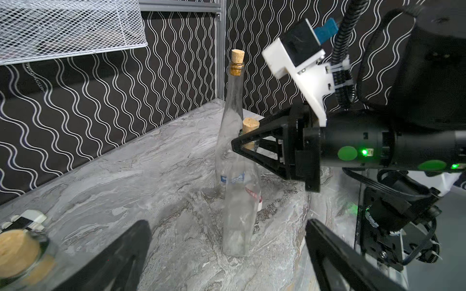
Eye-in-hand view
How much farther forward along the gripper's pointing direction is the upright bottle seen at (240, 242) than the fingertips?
roughly 0.134 meters

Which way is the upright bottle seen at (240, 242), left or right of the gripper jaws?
right

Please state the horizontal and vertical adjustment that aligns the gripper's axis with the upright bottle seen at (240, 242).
0.021 meters to the right, then 0.225 meters down

